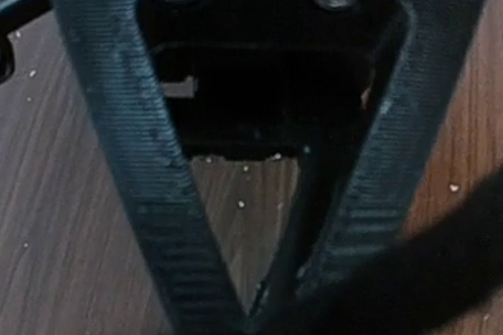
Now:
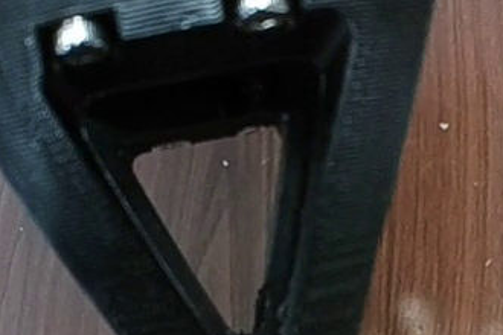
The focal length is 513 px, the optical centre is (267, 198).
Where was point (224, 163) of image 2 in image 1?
[240, 204]
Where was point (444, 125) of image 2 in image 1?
[454, 187]
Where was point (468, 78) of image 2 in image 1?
[479, 145]
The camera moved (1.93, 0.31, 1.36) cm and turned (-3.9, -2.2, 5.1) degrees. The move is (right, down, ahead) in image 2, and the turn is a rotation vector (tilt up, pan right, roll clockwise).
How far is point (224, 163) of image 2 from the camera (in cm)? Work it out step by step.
In image 1: (240, 204)
Lens distortion: small
Corrected for the turn = (240, 204) rotated by (3.9, 2.2, -5.1) degrees = (259, 171)
Disparity in x = 259 − 224 = 35 px
Pixels from centre = 259 − 267 = -8 px
Depth = (focal length × move right − pixels from centre × move ahead) ÷ disparity = (513 × 1.93 − (-8) × 1.36) ÷ 35 = (990.09 − (-10.88)) ÷ 35 = 1000.97 ÷ 35 = 28.6 cm
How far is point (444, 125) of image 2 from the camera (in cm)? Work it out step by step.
In image 1: (454, 187)
Lens distortion: too large to triangulate
Depth by eye ≈ 22.5 cm
